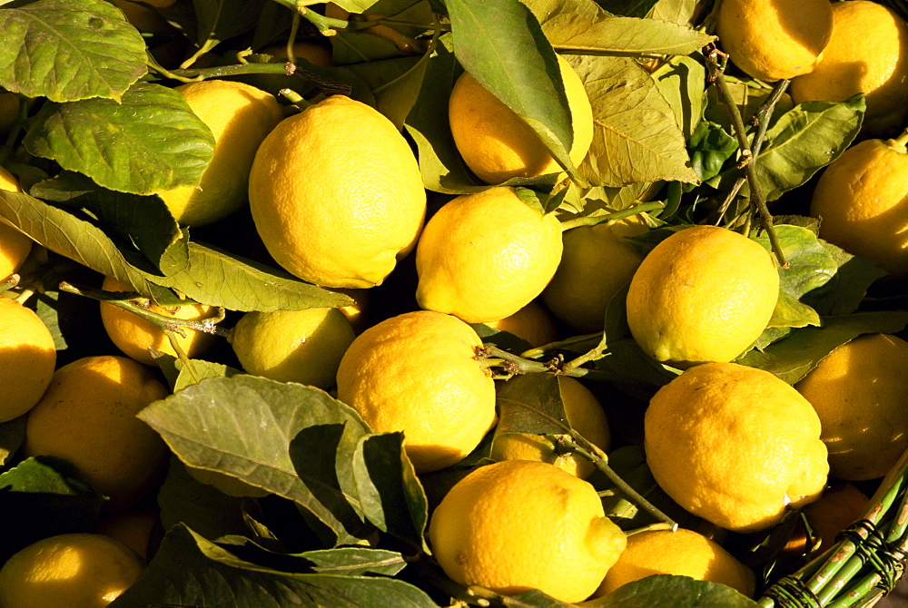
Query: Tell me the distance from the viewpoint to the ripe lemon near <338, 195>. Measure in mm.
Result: 403 mm.
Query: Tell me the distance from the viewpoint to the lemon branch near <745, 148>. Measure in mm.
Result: 459 mm.
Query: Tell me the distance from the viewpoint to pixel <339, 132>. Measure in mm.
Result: 411 mm.
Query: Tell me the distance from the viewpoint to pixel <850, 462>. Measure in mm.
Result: 446 mm.
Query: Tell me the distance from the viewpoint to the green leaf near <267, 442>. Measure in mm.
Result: 382 mm.
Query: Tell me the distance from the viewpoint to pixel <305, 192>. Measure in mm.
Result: 405 mm.
